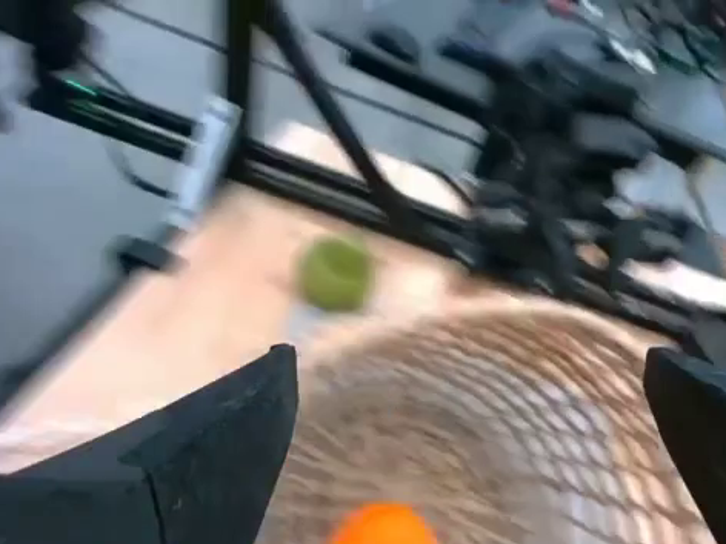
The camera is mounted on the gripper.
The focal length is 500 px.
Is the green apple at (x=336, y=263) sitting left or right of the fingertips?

Left

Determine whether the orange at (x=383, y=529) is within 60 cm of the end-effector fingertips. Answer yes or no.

Yes

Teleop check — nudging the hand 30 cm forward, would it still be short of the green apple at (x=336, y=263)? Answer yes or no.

Yes

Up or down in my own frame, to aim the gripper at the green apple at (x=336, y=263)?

Down

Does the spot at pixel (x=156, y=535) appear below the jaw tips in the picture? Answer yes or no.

Yes

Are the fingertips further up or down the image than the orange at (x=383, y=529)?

Up

